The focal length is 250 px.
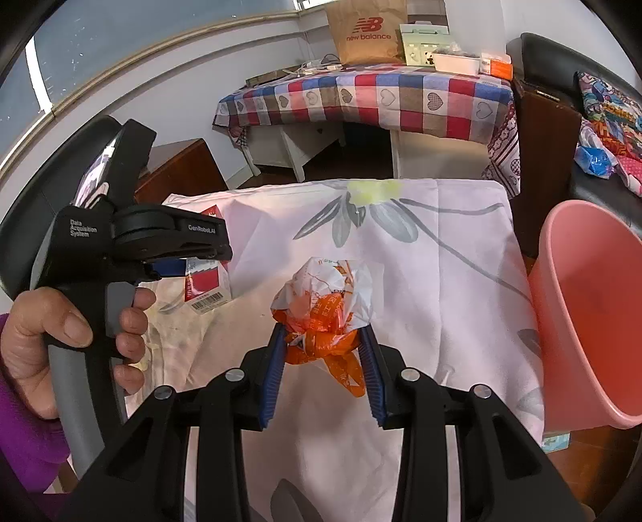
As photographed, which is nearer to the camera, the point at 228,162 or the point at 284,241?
the point at 284,241

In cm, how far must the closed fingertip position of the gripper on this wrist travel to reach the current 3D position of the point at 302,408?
6.1

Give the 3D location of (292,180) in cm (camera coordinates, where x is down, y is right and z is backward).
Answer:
(-45.1, -15.8, -126.5)

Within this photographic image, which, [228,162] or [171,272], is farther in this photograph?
[228,162]

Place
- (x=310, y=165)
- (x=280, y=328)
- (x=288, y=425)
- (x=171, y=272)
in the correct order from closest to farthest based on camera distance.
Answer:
(x=280, y=328), (x=288, y=425), (x=171, y=272), (x=310, y=165)

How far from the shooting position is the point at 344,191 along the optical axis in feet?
0.79

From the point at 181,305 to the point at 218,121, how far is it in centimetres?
121.3

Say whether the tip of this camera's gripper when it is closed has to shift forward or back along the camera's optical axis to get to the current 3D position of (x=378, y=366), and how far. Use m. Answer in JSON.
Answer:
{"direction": "back", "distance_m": 0.046}

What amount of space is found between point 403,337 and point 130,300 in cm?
18.0

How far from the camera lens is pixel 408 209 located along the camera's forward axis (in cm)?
21.5

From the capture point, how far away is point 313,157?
1.35 m

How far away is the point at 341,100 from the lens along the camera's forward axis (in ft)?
2.36

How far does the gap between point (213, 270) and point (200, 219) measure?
0.08 m

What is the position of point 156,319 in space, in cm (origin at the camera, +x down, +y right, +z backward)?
(6.0, -17.9, -22.0)

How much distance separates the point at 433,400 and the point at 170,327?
0.24 meters

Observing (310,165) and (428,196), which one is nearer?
(428,196)

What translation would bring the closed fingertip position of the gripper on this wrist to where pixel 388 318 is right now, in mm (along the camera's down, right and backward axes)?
(1, 46, -39)

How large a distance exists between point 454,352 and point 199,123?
1.38 meters

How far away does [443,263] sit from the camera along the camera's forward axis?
18.2 cm

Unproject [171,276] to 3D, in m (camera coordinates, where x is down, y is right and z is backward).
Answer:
(0.011, -0.146, -0.208)

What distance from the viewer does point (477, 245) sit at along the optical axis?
180 millimetres

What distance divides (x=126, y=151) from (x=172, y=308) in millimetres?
172

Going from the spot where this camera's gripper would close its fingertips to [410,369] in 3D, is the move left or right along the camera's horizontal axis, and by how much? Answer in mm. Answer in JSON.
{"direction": "right", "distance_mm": 31}

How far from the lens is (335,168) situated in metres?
1.24

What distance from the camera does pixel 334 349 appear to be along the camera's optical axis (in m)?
0.11

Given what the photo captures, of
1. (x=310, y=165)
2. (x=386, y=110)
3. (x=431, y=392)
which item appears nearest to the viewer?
(x=431, y=392)

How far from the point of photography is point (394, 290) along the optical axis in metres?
0.18
